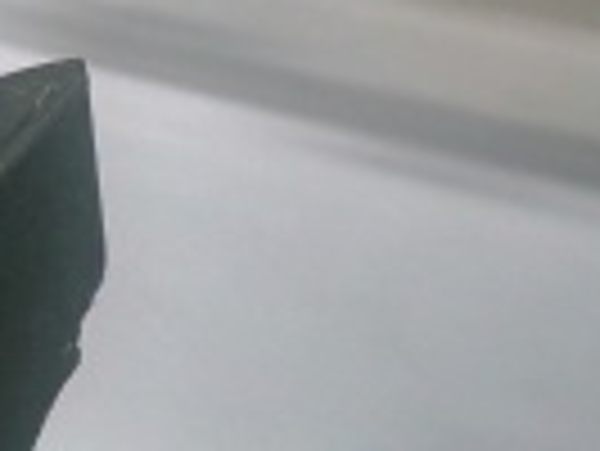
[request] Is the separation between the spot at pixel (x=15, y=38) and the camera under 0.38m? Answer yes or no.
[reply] yes
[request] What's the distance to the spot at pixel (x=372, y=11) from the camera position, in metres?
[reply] 0.202m
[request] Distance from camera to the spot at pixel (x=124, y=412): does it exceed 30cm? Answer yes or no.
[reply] no
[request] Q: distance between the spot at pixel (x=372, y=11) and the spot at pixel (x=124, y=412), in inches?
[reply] 3.7in
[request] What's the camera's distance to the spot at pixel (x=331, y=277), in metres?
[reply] 0.170m
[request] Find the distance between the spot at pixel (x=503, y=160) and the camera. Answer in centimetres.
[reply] 17.8cm
